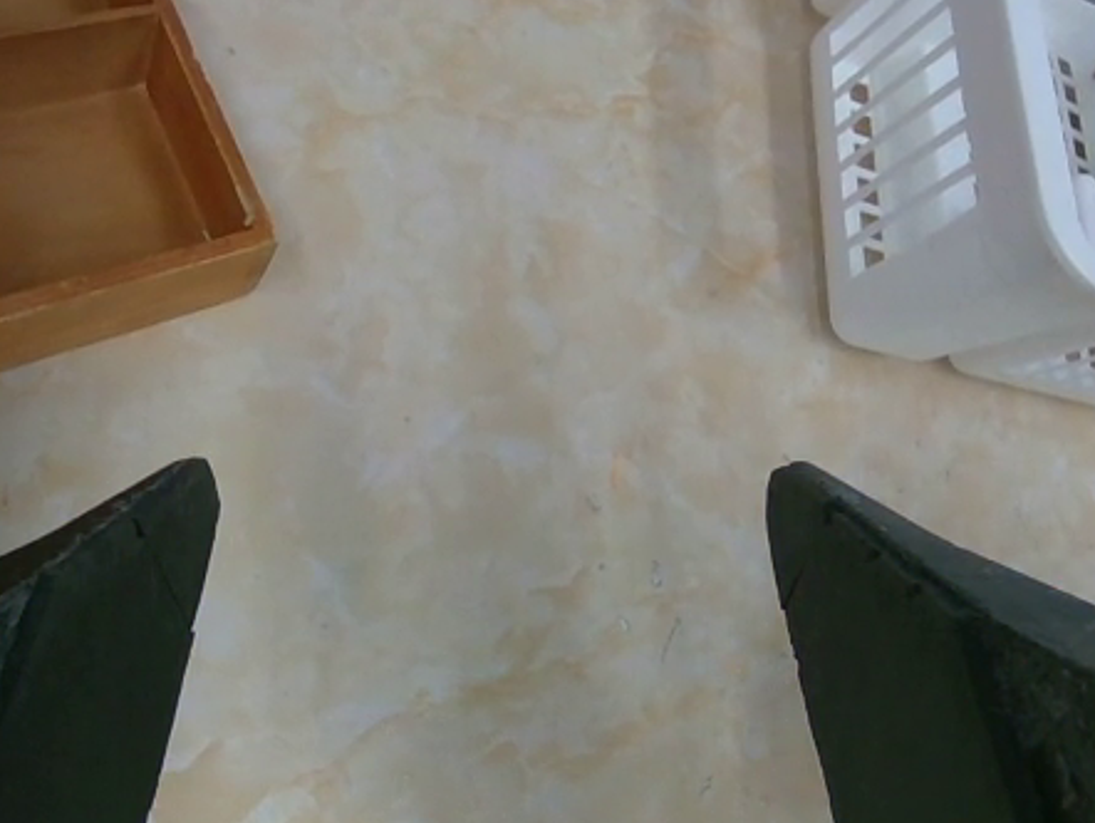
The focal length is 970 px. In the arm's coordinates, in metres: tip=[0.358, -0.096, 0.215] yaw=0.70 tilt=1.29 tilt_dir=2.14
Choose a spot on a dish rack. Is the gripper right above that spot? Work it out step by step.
Dish rack: at (1036, 276)
Going straight down, the gripper lands at: (261, 633)
Gap right in the image ~ 0.237 m
Gap up in the image ~ 0.118 m
Image right, in the arm's axes = (cos(yaw), sin(yaw)) = (cos(0.70), sin(0.70)) = (0.765, 0.644)
Image up, in the arm's axes = (-sin(yaw), cos(yaw)) = (-0.644, 0.765)
Move = gap right * image right + gap up * image up = 0.237 * (0.765, 0.644) + 0.118 * (-0.644, 0.765) = (0.105, 0.243) m
New position = tip + move = (0.358, -0.096) + (0.105, 0.243) = (0.463, 0.147) m
Length of the move = sqrt(0.105**2 + 0.243**2) = 0.265 m
Lined up (within 0.02 m)? 0.265 >= 0.02, so no
